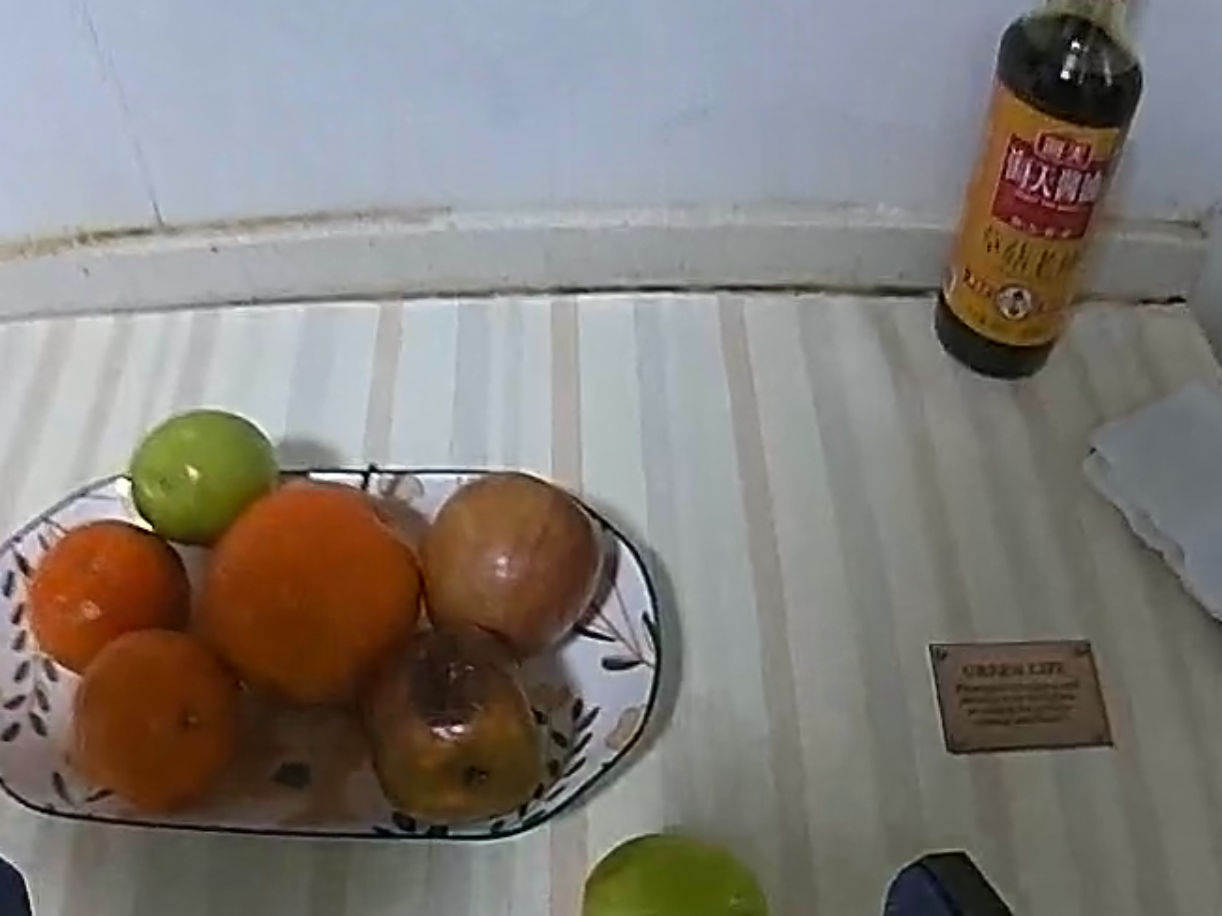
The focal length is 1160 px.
If a robot that mixes up left and right were told to grab the one on the left in this view, which of the brown card at (1007, 697) or the orange fruit at (308, 595) would it grab?
the brown card

If this photo were flipped top to bottom, would the green apple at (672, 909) appear to the left or right of the orange fruit at (308, 595)?
right

To drag the brown card at (1007, 697) away from the centre of the photo, which way should it be pulled, left or right?
right

To bring the floral plate at (297, 781) to the middle of the view, should the image content be dragged left or right?
right

